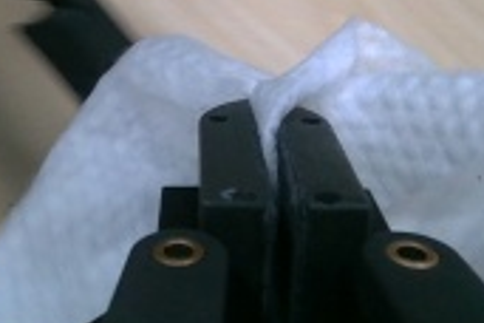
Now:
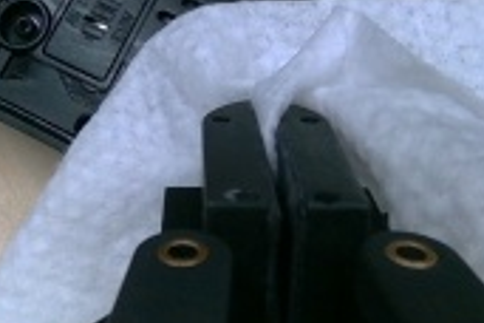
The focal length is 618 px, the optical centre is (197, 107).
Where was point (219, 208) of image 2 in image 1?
on the gripper
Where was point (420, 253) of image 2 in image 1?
on the gripper
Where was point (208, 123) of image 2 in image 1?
on the gripper
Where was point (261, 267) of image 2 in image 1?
on the gripper
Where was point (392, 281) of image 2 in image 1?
on the gripper
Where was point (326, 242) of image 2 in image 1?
on the gripper
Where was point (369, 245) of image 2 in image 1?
on the gripper
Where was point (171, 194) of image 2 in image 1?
on the gripper
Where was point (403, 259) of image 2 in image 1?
on the gripper
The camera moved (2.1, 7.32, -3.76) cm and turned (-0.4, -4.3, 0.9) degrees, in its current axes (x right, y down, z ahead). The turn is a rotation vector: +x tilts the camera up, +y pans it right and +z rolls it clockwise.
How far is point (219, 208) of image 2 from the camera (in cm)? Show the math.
In image 1: it moves with the camera, so can't triangulate
Depth by eye ≈ 7.2 cm
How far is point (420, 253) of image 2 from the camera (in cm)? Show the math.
In image 1: it moves with the camera, so can't triangulate
Depth by eye ≈ 6.8 cm
